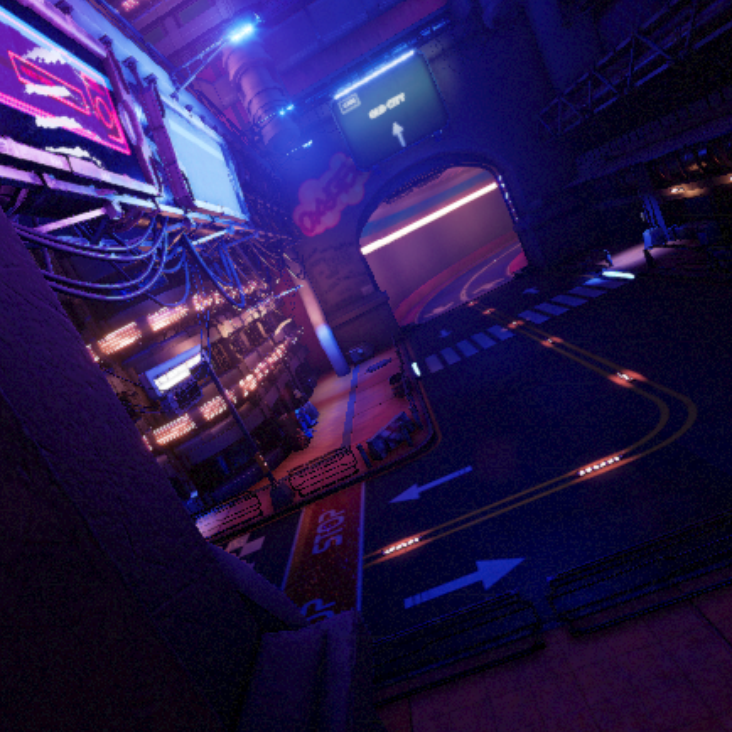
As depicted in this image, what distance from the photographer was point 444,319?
46.2 m

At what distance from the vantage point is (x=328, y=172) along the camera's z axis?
43272 mm

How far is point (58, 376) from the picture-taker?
13.0 ft

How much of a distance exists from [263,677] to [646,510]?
10060 mm

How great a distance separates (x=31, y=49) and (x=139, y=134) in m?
3.37

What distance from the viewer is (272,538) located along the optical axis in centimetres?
1929

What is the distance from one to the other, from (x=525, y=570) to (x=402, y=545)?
3985 millimetres

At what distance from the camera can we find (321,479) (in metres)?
21.2

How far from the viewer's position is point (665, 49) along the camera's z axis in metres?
24.9

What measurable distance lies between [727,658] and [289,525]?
1461 cm

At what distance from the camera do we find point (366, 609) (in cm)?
1273

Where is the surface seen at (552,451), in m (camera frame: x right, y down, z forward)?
(5.46, 2.58, 16.21)

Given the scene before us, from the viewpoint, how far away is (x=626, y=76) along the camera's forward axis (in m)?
28.5

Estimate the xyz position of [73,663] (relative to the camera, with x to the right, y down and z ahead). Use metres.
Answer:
(-0.89, 0.90, 1.51)

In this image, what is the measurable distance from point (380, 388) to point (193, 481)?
12.6m

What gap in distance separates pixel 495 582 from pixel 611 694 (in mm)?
3883

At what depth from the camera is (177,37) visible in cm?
5016

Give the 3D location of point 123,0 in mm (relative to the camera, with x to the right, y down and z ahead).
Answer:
(-21645, -32166, 49297)

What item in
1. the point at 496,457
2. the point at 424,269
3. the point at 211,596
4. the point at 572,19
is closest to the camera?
the point at 211,596

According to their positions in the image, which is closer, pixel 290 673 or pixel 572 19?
pixel 290 673

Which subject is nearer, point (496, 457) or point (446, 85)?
point (496, 457)

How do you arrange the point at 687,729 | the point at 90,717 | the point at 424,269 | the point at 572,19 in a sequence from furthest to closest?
the point at 424,269, the point at 572,19, the point at 687,729, the point at 90,717

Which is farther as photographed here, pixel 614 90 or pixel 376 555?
pixel 614 90
